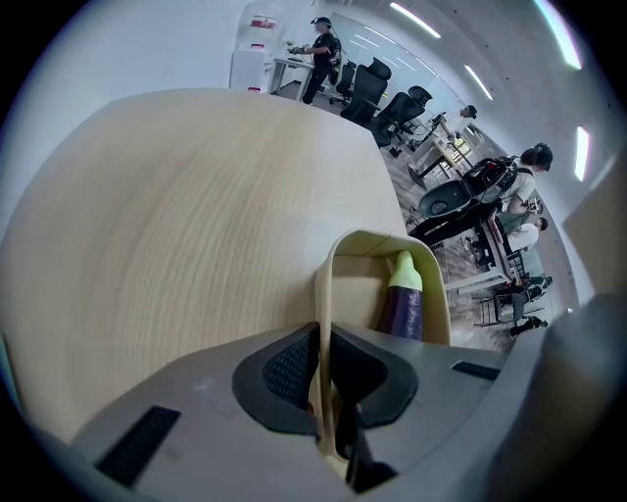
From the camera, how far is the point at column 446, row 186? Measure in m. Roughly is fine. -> Approximately 0.94 metres.
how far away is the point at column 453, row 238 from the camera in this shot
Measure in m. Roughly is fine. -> It's roughly 1.96 metres from the lens.
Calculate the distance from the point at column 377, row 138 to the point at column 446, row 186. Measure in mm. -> Somewhere around 843 millimetres.
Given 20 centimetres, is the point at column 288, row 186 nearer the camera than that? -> Yes
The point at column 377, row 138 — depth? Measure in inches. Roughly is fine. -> Looks like 50 inches.
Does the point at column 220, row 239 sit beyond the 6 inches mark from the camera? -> No
